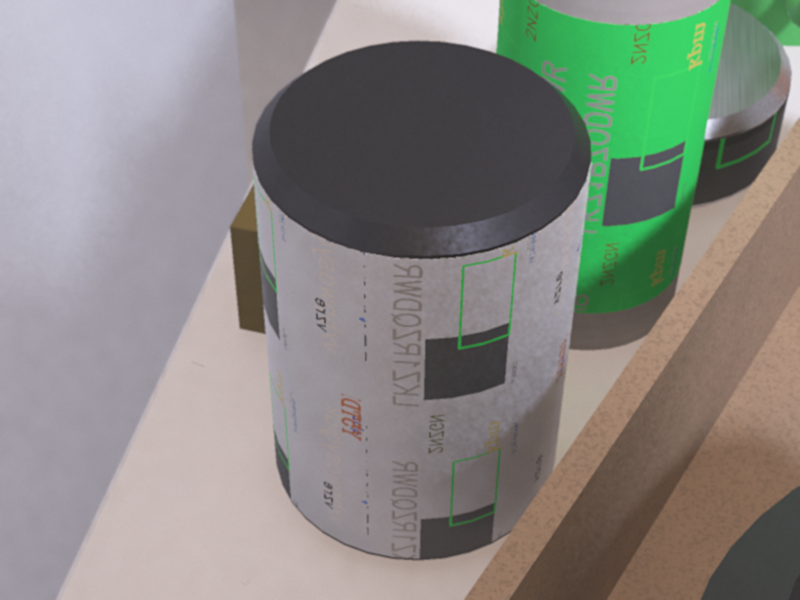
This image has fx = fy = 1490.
- What's the 3D distance the can located at (418, 290) to the spot at pixel (339, 326), in millimetres? Digits only.
= 23
- Which lies at a shorter distance from the camera: the spot at pixel (711, 15) or the can located at (418, 290)?
= can located at (418, 290)
- Could you check which is nearer to the camera, the spot at pixel (661, 80) or the spot at pixel (248, 107)?
= spot at pixel (661, 80)
- What's the z-distance of the spot at pixel (489, 144) from the camera, in millimetres? Digits only.
= 319
- Would you say the spot at pixel (339, 326) lies more than 200 mm from where the camera is? (Y/N)
= Y.
- distance from camera to the spot at pixel (629, 275), in millimetres? Digits only.
= 410
